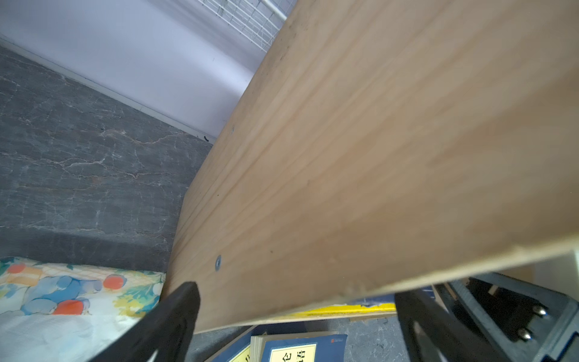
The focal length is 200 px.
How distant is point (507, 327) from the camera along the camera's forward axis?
0.541ft

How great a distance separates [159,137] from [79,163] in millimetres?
122

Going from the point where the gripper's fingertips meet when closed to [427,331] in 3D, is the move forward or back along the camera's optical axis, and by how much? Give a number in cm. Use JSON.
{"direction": "back", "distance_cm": 2.1}

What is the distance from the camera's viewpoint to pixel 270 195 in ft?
0.36

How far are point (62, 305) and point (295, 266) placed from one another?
9.60 inches

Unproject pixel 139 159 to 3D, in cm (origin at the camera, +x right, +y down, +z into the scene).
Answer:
(-26.1, -3.1, 34.5)

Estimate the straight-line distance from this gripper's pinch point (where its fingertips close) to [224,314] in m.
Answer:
0.05

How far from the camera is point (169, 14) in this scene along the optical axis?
31.2 centimetres

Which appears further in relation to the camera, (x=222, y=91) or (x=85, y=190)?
(x=222, y=91)

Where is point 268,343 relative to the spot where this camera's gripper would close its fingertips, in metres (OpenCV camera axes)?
(-0.034, 0.165, 0.191)

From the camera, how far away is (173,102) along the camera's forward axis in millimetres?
417

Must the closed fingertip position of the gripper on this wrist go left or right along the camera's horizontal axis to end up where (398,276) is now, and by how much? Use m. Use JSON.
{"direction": "right", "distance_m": 0.026}

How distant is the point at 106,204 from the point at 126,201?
0.074 ft

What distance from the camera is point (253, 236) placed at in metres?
0.11

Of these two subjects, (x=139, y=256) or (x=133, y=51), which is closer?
(x=139, y=256)

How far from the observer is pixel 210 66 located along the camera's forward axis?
14.67 inches

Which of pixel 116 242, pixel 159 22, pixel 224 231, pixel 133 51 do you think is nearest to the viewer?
pixel 224 231

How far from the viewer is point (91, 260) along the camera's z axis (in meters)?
0.25

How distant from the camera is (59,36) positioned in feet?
1.05

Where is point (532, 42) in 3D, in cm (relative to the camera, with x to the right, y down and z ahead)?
(4.8, -2.6, 4.1)

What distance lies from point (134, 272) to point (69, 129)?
0.24m

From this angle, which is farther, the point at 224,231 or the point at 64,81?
the point at 64,81

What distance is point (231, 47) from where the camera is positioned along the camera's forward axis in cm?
35.3

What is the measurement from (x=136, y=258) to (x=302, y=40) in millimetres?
325

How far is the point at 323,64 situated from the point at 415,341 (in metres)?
0.12

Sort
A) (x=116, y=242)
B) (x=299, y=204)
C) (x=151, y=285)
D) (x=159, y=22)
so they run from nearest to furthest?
(x=299, y=204)
(x=151, y=285)
(x=116, y=242)
(x=159, y=22)

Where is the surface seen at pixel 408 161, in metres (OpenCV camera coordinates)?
(0.031, -0.004, 0.055)
